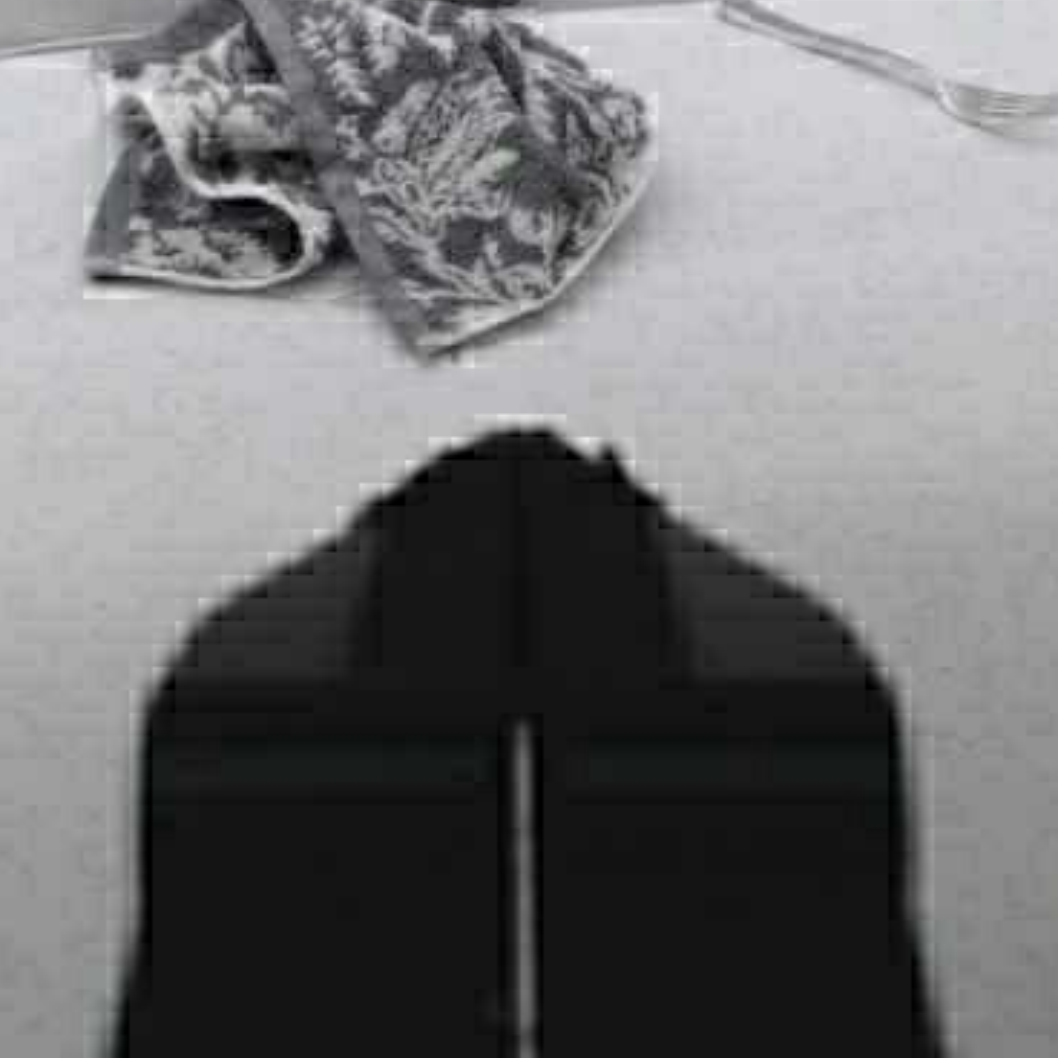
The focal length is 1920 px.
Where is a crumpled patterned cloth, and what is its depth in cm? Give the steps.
Location: (372, 150)
Opposite edges: (103, 97), (621, 218)
Apparent span = sqrt((621 - 103)**2 + (218 - 97)**2) = 532 px
Physical span ~ 21.1 cm
Distance from the camera = focal length * physical span / apparent span = 1920 * 21.1 / 532 = 76.2 cm
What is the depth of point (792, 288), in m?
0.756
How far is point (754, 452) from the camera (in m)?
0.696
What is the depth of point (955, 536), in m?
0.677
